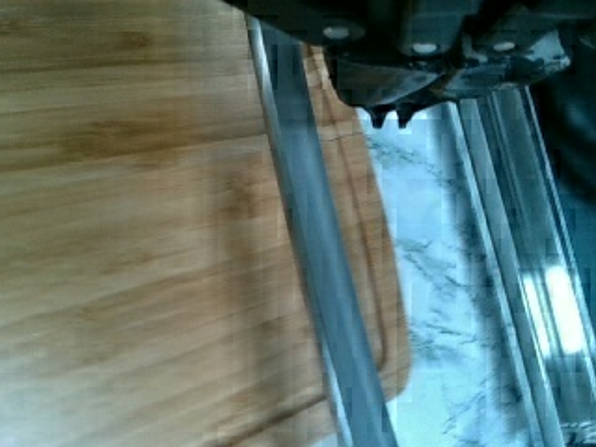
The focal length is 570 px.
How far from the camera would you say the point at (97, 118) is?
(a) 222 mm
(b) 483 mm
(a)

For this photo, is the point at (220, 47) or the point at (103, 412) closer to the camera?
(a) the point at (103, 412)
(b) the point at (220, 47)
(a)

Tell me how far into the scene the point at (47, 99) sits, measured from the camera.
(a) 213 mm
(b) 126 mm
(a)

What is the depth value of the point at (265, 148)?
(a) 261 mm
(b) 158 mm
(a)

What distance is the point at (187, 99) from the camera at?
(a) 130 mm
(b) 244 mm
(b)

